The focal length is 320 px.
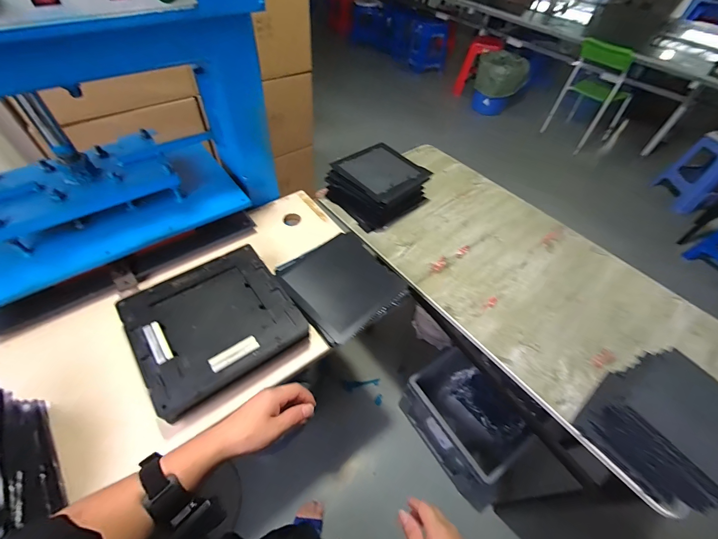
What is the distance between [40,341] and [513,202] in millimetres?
1301

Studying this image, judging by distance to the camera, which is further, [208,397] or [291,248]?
[291,248]

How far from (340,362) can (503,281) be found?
776mm

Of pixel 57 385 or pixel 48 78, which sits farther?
pixel 57 385

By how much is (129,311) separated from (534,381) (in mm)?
860

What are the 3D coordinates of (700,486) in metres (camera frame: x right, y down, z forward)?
(0.554, 0.353, 0.527)

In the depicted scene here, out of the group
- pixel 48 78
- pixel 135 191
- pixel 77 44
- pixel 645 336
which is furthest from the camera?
pixel 645 336

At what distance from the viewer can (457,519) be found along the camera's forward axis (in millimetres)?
1086

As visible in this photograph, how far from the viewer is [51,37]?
43.7 centimetres

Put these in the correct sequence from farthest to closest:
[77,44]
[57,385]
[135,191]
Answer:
[135,191] > [57,385] > [77,44]

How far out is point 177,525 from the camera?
0.354m

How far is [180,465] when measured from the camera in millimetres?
367

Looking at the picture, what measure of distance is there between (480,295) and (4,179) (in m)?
1.081

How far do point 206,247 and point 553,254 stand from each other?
977 mm

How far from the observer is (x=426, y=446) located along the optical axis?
3.984 feet

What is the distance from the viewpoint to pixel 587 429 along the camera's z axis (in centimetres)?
65.6

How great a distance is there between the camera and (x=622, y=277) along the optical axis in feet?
3.041

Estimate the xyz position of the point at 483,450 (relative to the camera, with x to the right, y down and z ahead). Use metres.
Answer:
(0.457, 0.666, 1.194)

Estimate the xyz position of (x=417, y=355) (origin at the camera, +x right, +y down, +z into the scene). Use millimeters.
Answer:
(253, 373, 1402)

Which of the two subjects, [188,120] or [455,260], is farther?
[188,120]

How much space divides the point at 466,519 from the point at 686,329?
2.857 feet

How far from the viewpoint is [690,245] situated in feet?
6.628

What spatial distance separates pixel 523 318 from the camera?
0.829 metres
